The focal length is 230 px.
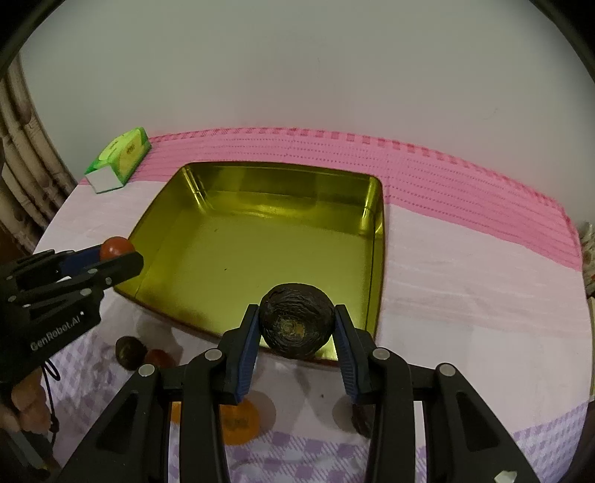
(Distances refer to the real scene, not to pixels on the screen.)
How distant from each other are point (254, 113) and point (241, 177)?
0.187m

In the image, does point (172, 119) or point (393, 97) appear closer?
point (393, 97)

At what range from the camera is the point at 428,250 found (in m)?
0.214

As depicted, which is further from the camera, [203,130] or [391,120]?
[203,130]

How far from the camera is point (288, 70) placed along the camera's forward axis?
27.2 cm

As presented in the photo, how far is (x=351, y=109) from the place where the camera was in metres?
0.305

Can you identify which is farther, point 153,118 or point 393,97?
point 153,118

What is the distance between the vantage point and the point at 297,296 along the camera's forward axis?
106mm

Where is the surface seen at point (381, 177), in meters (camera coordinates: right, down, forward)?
(0.115, -0.101, 0.280)

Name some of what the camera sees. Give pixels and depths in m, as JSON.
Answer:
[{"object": "tablecloth", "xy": [465, 268], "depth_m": 0.198}, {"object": "dark fruit", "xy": [296, 327], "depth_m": 0.101}]

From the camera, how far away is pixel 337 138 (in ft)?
1.094

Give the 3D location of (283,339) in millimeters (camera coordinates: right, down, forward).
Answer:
(-6, 41, 101)

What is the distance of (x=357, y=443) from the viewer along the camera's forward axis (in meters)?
0.124

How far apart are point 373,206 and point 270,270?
125mm

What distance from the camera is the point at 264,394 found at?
154 millimetres

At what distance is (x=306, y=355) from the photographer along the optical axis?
10.3 centimetres

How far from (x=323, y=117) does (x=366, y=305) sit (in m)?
0.304

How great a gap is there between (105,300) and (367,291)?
11.70 inches
